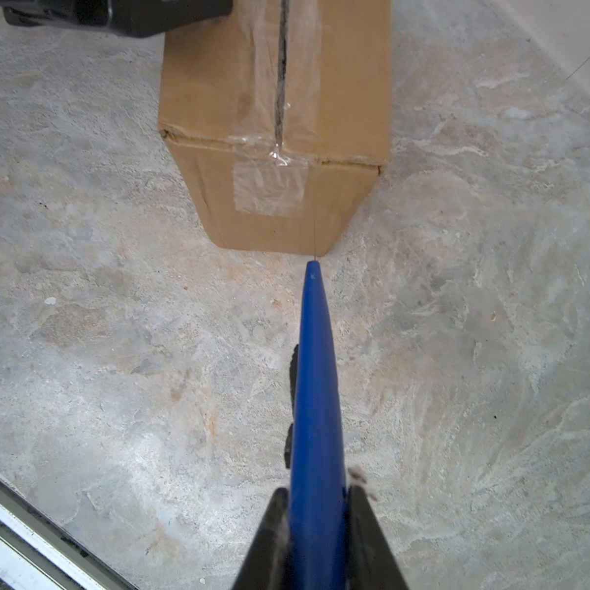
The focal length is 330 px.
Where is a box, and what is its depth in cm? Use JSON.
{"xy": [275, 130], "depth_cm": 18.0}
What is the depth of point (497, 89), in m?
0.404
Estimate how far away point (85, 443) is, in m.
0.292
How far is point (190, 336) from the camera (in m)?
0.315
